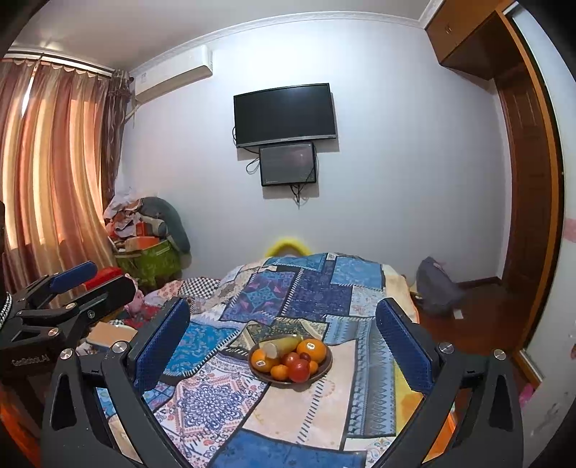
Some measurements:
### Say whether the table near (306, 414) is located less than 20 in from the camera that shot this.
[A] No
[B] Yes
[B] Yes

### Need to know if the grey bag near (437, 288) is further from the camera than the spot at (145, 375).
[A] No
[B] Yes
[B] Yes

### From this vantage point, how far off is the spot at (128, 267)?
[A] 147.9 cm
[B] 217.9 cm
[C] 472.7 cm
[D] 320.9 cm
[A] 147.9 cm

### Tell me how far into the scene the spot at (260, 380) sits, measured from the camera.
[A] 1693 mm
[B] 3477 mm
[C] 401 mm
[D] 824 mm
[C] 401 mm

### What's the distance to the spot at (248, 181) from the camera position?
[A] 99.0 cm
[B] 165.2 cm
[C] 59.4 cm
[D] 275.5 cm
[B] 165.2 cm

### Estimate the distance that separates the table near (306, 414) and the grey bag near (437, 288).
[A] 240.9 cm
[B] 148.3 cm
[B] 148.3 cm

